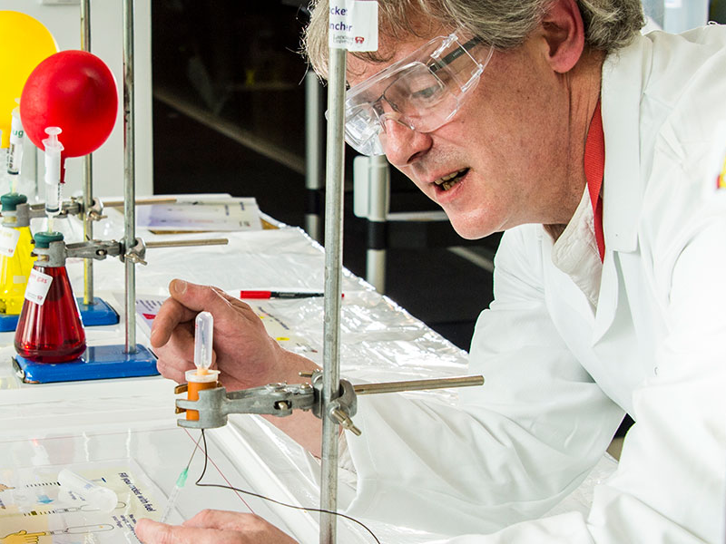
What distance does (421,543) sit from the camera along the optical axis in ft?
3.64

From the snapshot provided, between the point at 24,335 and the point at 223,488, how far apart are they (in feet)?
1.52

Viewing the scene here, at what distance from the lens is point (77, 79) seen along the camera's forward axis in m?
1.46

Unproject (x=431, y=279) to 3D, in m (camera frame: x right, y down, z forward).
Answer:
(0.29, 0.03, 4.68)

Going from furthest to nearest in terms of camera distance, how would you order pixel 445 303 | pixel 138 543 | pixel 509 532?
pixel 445 303 > pixel 138 543 > pixel 509 532

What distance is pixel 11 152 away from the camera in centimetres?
174

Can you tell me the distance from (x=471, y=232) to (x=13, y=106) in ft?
5.10

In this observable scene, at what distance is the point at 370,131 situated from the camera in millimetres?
1114

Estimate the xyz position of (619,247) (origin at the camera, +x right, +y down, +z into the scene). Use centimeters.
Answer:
(24, -2, 106)

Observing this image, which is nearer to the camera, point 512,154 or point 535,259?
point 512,154

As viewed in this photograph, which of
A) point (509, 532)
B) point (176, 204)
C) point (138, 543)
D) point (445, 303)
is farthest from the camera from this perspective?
point (445, 303)

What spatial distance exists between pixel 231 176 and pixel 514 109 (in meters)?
4.51

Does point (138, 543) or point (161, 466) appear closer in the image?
point (138, 543)

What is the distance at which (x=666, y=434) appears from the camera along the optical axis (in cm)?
80

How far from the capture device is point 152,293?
192cm

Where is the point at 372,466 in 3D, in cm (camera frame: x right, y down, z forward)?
(1, 21, 116)

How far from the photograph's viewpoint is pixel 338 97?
29.4 inches

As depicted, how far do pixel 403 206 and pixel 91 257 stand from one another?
3.90 meters

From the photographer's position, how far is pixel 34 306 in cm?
144

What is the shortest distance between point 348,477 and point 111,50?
3.02 m

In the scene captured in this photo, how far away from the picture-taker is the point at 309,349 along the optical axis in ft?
5.31

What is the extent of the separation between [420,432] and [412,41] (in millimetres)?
436

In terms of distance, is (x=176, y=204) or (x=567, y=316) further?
(x=176, y=204)
